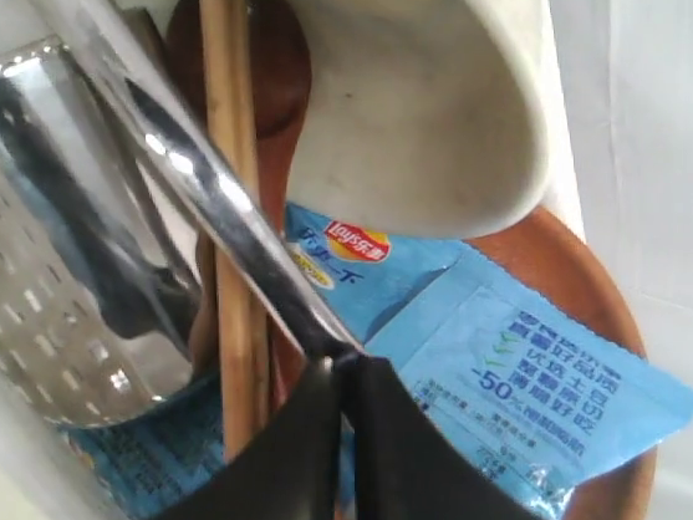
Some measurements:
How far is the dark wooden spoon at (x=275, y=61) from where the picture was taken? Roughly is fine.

roughly 157 mm

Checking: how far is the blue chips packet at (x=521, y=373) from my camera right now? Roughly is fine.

roughly 153 mm

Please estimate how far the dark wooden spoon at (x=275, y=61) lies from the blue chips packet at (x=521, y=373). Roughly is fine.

roughly 100 mm

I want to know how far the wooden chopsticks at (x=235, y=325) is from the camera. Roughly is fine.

roughly 125 mm

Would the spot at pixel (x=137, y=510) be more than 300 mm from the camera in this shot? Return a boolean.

false

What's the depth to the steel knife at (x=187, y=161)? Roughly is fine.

roughly 112 mm

